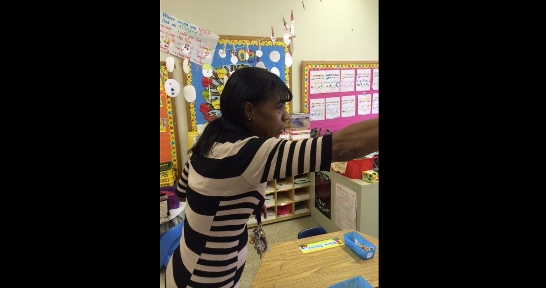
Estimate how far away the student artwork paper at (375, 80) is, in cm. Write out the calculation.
Edges: (375, 68), (375, 90)
Actual size ≈ 31.2 cm
Apparent size = 90 - 68 = 22 px
Focal length ≈ 270 px
Depth = focal length · actual size / apparent size = 270 · 31.2 / 22 = 382.9 cm
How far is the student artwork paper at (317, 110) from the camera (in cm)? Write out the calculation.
Edges: (317, 98), (317, 120)
Actual size ≈ 29.7 cm
Apparent size = 120 - 98 = 22 px
Depth = focal length · actual size / apparent size = 270 · 29.7 / 22 = 364.5 cm
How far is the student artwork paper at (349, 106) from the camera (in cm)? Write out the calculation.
Edges: (348, 95), (348, 116)
Actual size ≈ 29.7 cm
Apparent size = 116 - 95 = 21 px
Depth = focal length · actual size / apparent size = 270 · 29.7 / 21 = 381.9 cm
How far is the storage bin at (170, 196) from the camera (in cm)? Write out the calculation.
Edges: (168, 186), (172, 209)
Actual size ≈ 20.4 cm
Apparent size = √((172 - 168)² + (209 - 186)²) = 23 px
Depth = focal length · actual size / apparent size = 270 · 20.4 / 23 = 239.5 cm
